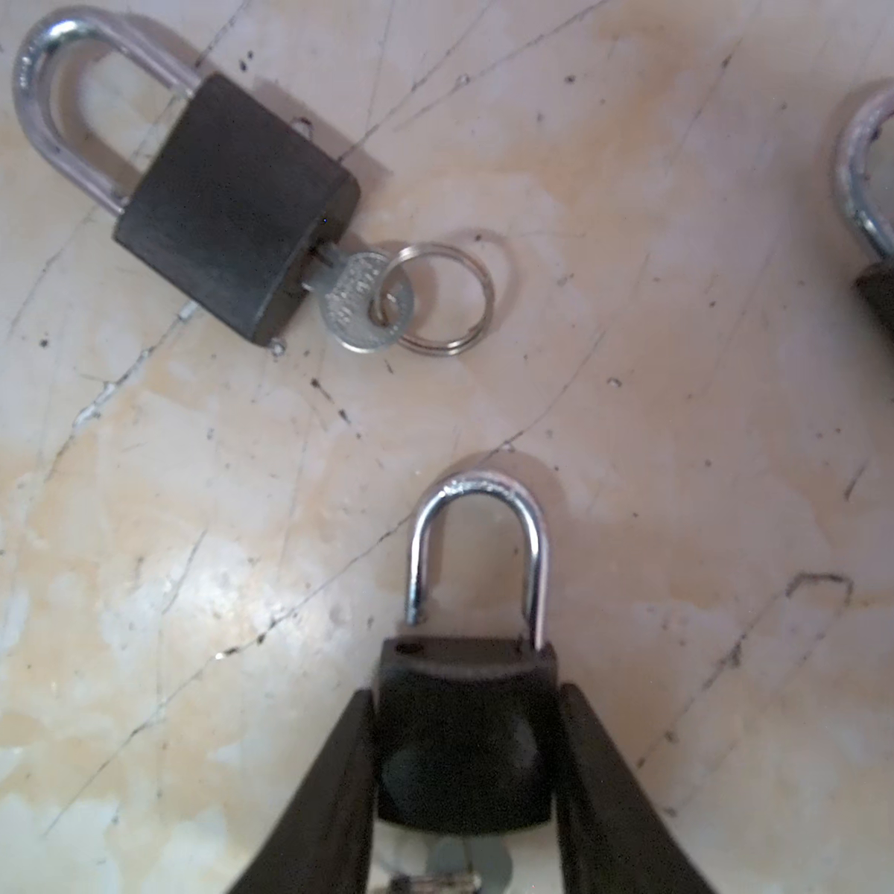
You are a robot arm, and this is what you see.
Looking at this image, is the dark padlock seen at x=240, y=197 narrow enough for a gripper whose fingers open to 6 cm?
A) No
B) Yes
B
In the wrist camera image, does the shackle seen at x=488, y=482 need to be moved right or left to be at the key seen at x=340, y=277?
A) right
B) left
B
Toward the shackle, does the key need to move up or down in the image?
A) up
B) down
B
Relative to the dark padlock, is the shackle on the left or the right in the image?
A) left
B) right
B
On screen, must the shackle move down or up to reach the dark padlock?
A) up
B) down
A
